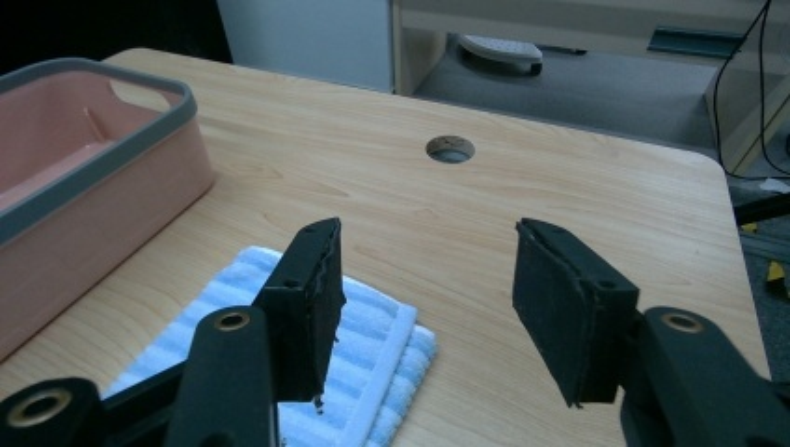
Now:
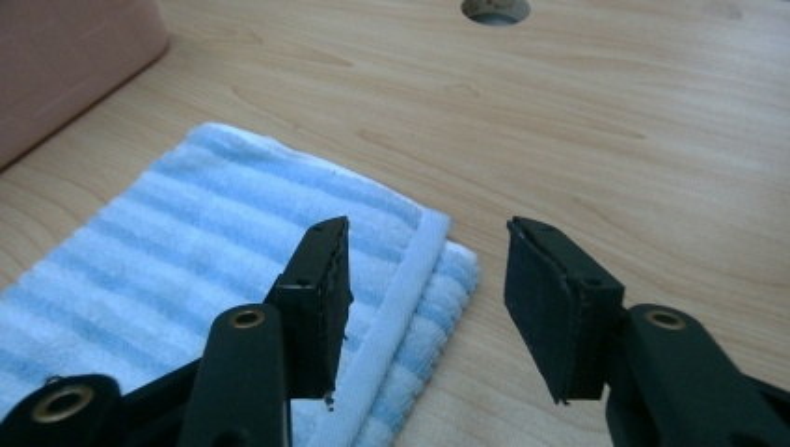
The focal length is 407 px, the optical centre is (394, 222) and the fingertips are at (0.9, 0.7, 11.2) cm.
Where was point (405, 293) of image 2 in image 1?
[388, 359]
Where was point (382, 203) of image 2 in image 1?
[373, 301]
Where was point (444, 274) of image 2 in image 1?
[413, 347]
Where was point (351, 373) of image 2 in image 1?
[355, 412]
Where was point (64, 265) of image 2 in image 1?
[165, 348]
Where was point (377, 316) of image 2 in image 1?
[371, 375]
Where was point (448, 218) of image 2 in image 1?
[416, 309]
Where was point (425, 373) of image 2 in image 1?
[402, 412]
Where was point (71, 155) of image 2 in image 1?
[150, 267]
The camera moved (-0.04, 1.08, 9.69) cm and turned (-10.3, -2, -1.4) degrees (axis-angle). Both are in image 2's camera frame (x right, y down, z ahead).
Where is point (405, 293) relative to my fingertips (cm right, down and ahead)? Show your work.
Same point in image 1: (388, 359)
Lens distortion: small, but the parallax is too slight for a reliable depth
Depth by eye ≈ 14.9 cm
Right of the camera = (x − centre x) × depth / focal length = (405 − 394) × 14.9 / 407 = 0.4 cm
Down from the camera = (y − centre y) × depth / focal length = (293 − 222) × 14.9 / 407 = 2.6 cm
From the fingertips = (right, down, depth) − fingertips = (0.4, 2.6, 14.9) − (0.9, 0.7, 11.2) = (-0.5, 1.9, 3.7) cm
Between the fingers? no
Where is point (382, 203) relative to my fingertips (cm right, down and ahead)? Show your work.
Same point in image 1: (373, 301)
Lens distortion: small
With the camera's turn undone = (373, 301) rotated by (10.3, 2, 1.4) degrees = (387, 226)
Parallax in y = 226 − 203 = 23 px
Pixels from centre = 226 − 222 = 4 px
Depth = (focal length × move down − pixels from centre × move ahead) / parallax = (407 × 1.08 − 4 × 9.69) / 23 = (439.56 − 38.76) / 23 = 400.8 / 23 = 17.4 cm
Right of the camera = (x − centre x) × depth / focal length = (382 − 394) × 17.4 / 407 = -0.5 cm
Down from the camera = (y − centre y) × depth / focal length = (203 − 222) × 17.4 / 407 = -0.8 cm
From the fingertips = (right, down, depth) − fingertips = (-0.5, -0.8, 17.4) − (0.9, 0.7, 11.2) = (-1.4, -1.5, 6.2) cm
Between the fingers? no
